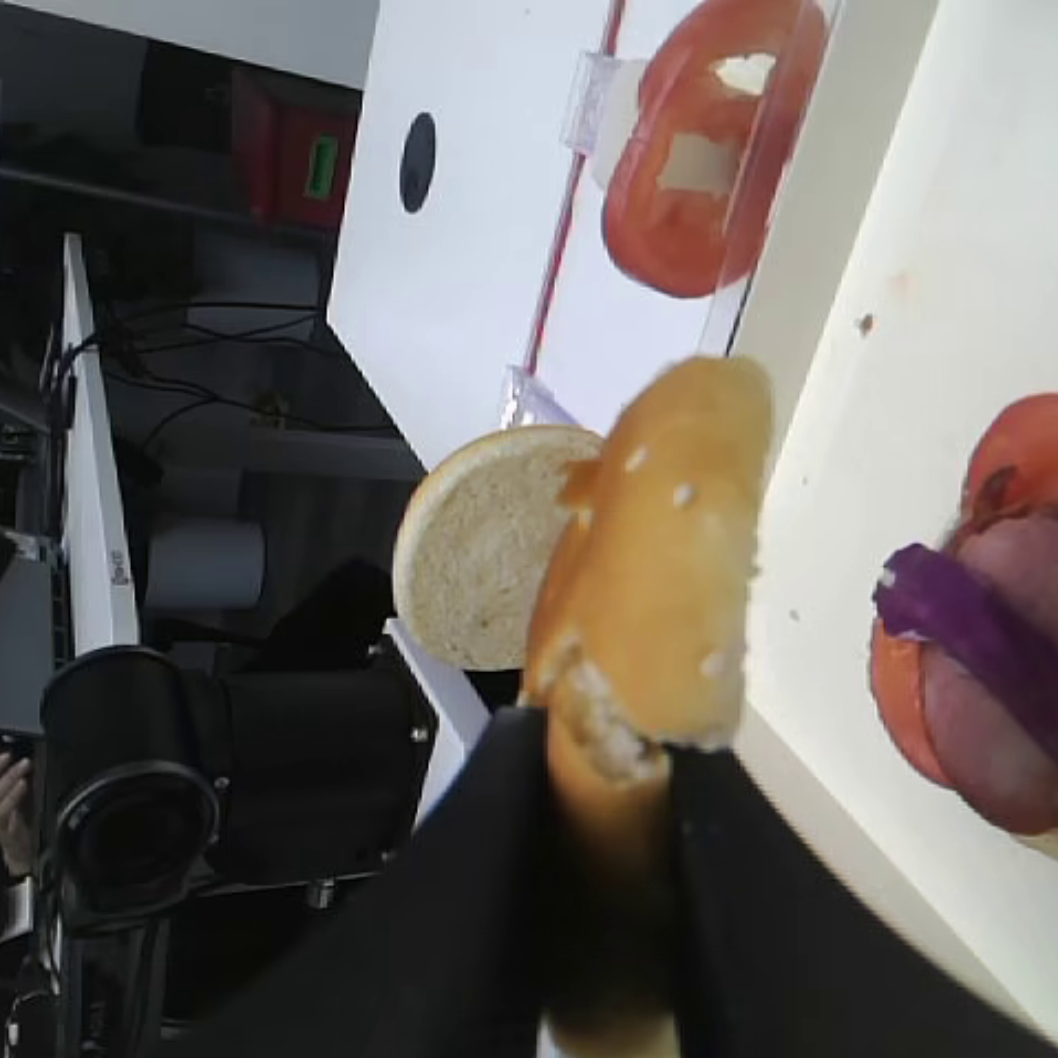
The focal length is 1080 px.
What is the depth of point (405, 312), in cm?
64.9
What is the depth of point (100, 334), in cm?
124.6
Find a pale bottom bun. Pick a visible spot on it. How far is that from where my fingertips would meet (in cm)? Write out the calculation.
Where the fingertips would meet: at (607, 795), depth ~ 11.9 cm
Pale bottom bun: at (482, 520), depth ~ 35.0 cm
Ahead = object depth - fingertip depth = 35.0 - 11.9 = 23.1 cm
Right of the fingertips ~ -4.1 cm
Down from the fingertips ~ -2.5 cm
Distance = sqrt(ahead**2 + right**2 + down**2) = sqrt(23.1**2 + (-4.1)**2 + (-2.5)**2) = 23.6 cm
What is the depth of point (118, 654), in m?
0.493
